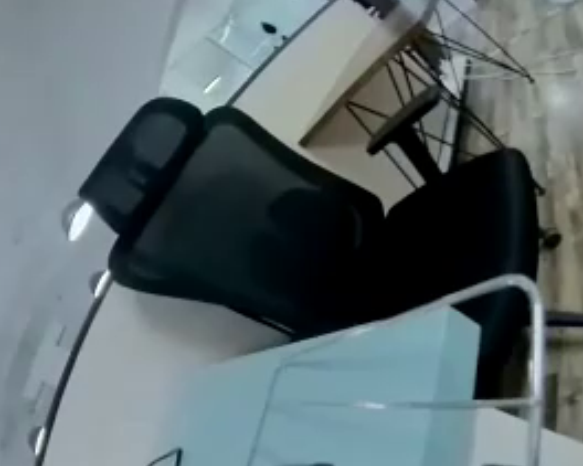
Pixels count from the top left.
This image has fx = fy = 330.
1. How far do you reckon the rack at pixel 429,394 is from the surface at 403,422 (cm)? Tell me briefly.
From the rack at pixel 429,394 to the surface at 403,422 it is 1.8 centimetres.
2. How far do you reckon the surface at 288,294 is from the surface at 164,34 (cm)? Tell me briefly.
From the surface at 288,294 to the surface at 164,34 it is 341.8 centimetres.
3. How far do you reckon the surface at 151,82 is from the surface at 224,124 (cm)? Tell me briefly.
From the surface at 151,82 to the surface at 224,124 it is 344.1 centimetres.
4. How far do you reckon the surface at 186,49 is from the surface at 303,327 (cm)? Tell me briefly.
From the surface at 186,49 to the surface at 303,327 it is 441.1 centimetres.
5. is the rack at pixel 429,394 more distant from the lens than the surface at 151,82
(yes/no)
No
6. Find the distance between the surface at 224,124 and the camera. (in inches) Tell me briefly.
The distance between the lens and the surface at 224,124 is 36.9 inches.
